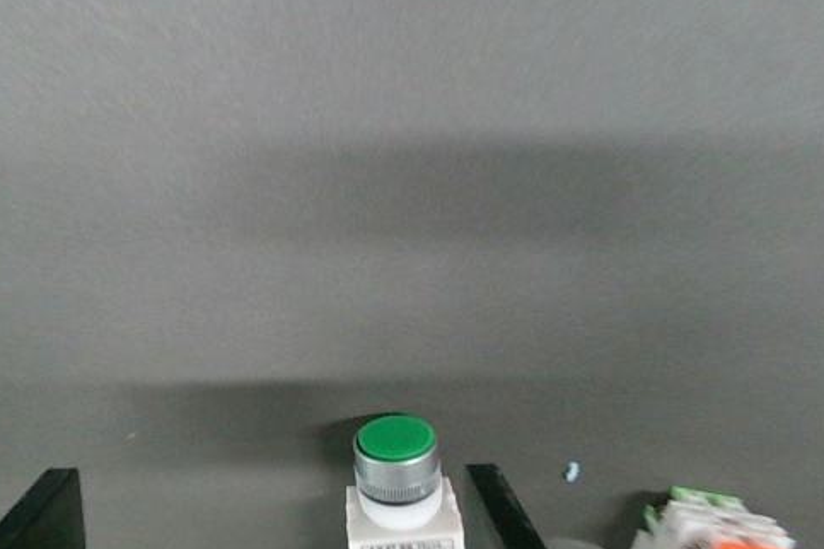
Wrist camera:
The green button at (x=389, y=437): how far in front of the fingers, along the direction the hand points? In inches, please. 1.9
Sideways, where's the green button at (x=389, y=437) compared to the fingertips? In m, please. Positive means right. 0.033
